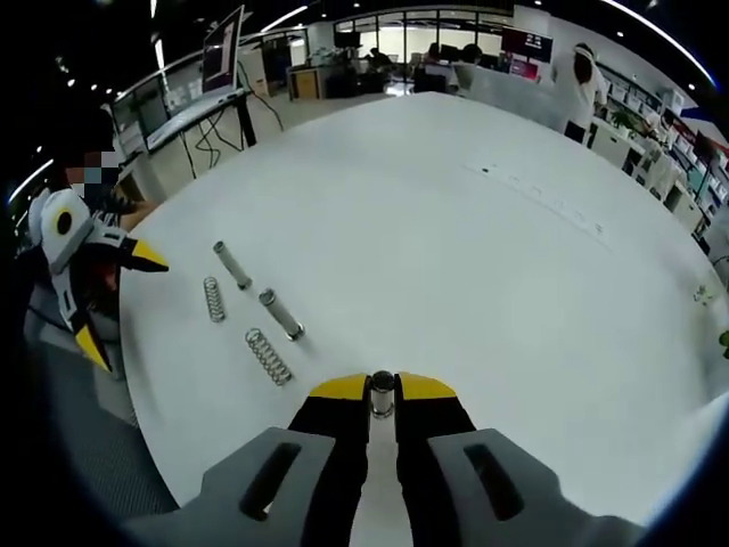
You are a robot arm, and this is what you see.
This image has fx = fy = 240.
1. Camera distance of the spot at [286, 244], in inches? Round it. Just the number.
10
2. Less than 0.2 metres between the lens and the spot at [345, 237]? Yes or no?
no
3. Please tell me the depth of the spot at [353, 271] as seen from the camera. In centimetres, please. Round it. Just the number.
23
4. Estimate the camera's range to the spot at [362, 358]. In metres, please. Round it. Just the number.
0.17
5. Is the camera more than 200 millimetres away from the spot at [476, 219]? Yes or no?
yes
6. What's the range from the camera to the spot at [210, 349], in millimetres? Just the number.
179
